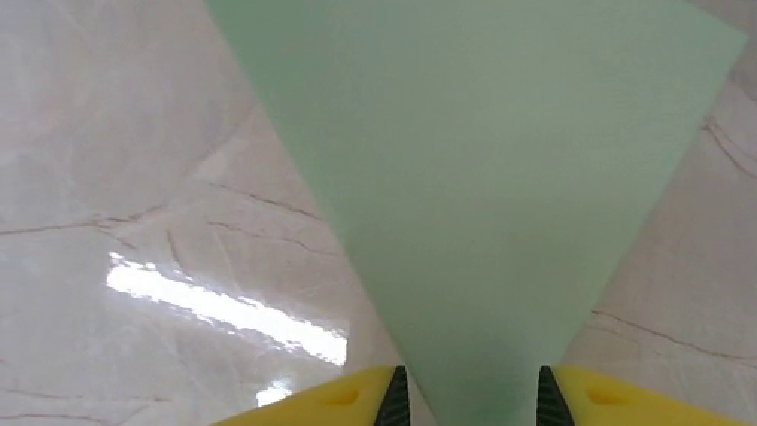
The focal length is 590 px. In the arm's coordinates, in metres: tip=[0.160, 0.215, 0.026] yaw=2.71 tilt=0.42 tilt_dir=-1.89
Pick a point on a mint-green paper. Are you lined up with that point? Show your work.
Mint-green paper: pixel (482, 75)
Spot straight below the gripper: (477, 352)
Error right in the image ≈ 0.001 m
Error up in the image ≈ 0.053 m
Image right, in the arm's axes = (cos(yaw), sin(yaw)) = (cos(2.71), sin(2.71)) = (-0.908, 0.418)
Image up, in the arm's axes = (-sin(yaw), cos(yaw)) = (-0.418, -0.908)
Move = error right × image right + error up × image up = 0.001 × (-0.908, 0.418) + 0.053 × (-0.418, -0.908) = (-0.023, -0.048) m
New position = tip + move = (0.160, 0.215) + (-0.023, -0.048) = (0.137, 0.167) m
Length of the move = √((-0.023)² + (-0.048)²) = 0.053 m
Lined up (within 0.02 m)? 0.053 ≥ 0.02, so no
